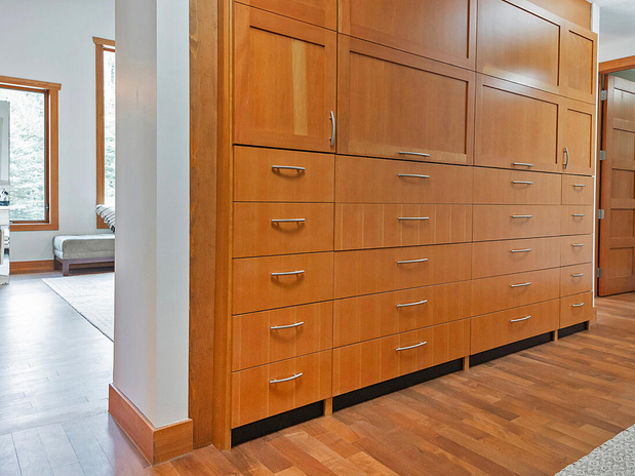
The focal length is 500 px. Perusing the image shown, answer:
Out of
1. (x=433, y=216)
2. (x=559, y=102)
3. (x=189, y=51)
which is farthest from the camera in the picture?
(x=559, y=102)

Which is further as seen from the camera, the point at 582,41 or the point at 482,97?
the point at 582,41

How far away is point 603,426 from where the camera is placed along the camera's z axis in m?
2.01

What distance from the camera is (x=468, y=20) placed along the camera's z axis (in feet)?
8.68

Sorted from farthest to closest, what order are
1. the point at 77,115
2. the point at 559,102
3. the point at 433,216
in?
the point at 77,115, the point at 559,102, the point at 433,216

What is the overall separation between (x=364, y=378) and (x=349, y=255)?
0.58 m

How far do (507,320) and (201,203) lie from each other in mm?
1991

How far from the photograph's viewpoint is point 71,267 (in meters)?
6.54

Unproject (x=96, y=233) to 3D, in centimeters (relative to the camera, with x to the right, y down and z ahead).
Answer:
(-286, -8, 715)

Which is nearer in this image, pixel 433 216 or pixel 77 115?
pixel 433 216

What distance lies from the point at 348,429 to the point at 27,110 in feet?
21.2

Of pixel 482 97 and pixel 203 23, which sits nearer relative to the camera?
pixel 203 23

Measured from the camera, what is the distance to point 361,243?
227 centimetres

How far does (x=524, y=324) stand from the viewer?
10.1 ft

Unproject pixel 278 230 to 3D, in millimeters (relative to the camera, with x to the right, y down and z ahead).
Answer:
(-143, -34, 2026)

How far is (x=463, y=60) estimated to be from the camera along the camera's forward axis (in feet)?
8.59

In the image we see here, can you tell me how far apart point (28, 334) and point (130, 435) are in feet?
6.53

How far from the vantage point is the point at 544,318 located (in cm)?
322

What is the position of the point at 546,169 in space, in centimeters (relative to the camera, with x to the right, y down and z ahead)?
(154, -46, 315)

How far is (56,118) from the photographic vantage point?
689 cm

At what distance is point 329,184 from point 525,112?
1605 mm

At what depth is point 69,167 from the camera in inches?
276

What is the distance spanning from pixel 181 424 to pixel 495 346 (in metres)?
1.83
